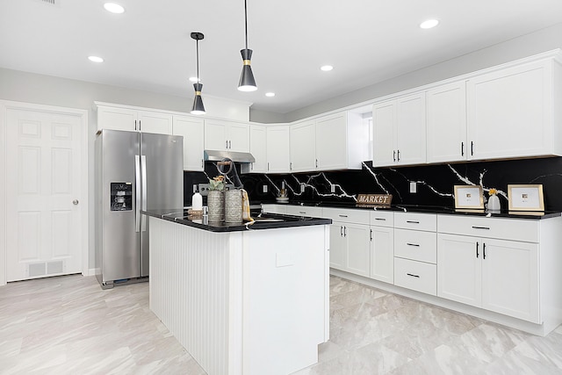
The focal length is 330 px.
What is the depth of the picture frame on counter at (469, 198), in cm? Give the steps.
Edges: (454, 197), (483, 197)
True size ≈ 30.4 cm
Size in pixels = 483 - 454 = 29 px
Distance = focal length × true size / size in pixels = 330 × 30.4 / 29 = 345.9 cm
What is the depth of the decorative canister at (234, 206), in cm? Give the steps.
Edges: (233, 189), (233, 223)
True size ≈ 22.4 cm
Size in pixels = 223 - 189 = 34 px
Distance = focal length × true size / size in pixels = 330 × 22.4 / 34 = 217.4 cm
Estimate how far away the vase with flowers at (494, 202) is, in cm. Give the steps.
Edges: (493, 188), (493, 213)
True size ≈ 24.2 cm
Size in pixels = 213 - 188 = 25 px
Distance = focal length × true size / size in pixels = 330 × 24.2 / 25 = 319.4 cm
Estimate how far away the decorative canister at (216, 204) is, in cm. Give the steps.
Edges: (216, 189), (216, 222)
True size ≈ 22.7 cm
Size in pixels = 222 - 189 = 33 px
Distance = focal length × true size / size in pixels = 330 × 22.7 / 33 = 227.0 cm
